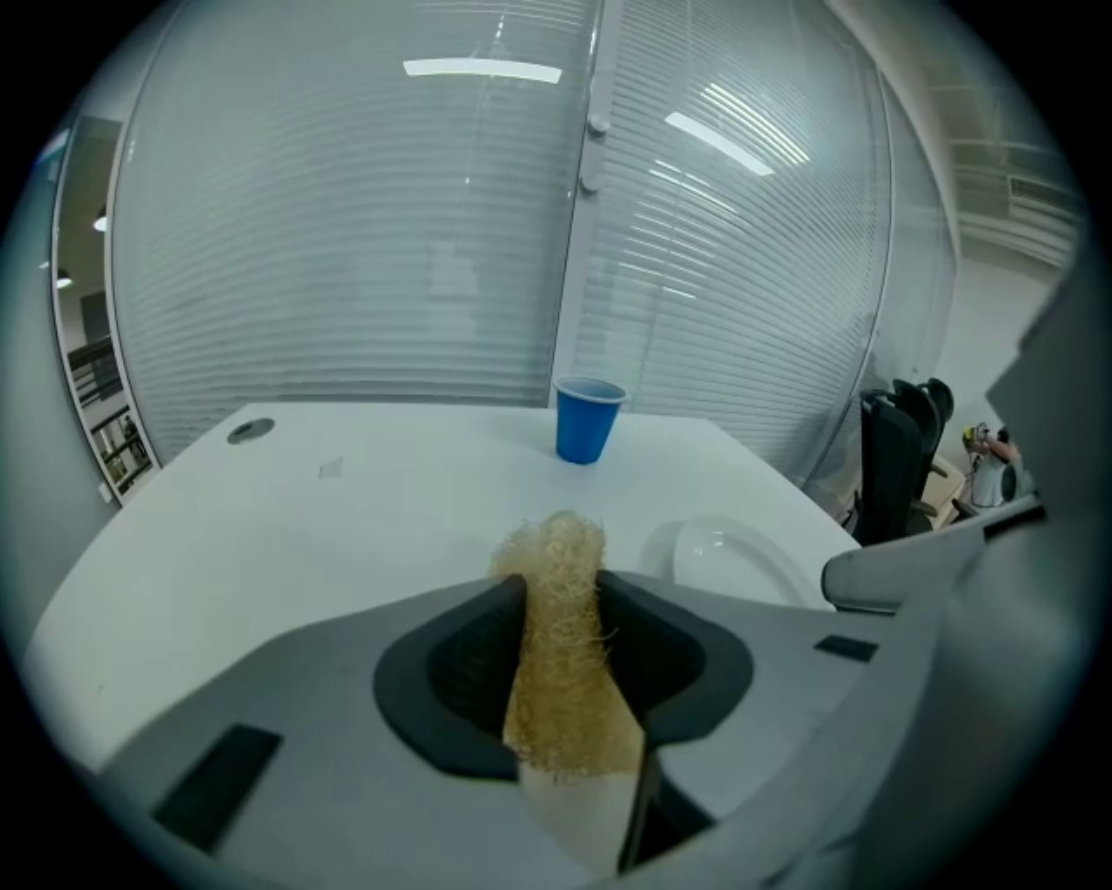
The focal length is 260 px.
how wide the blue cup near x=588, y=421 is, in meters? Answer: The blue cup near x=588, y=421: about 0.054 meters.
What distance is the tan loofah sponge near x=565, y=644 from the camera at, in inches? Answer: The depth is 3.6 inches.
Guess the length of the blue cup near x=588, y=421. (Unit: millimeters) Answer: Roughly 90 millimeters at its longest.
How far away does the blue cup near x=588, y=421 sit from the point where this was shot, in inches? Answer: 9.4 inches.
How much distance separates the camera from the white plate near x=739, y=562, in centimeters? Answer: It's 17.3 centimeters away.
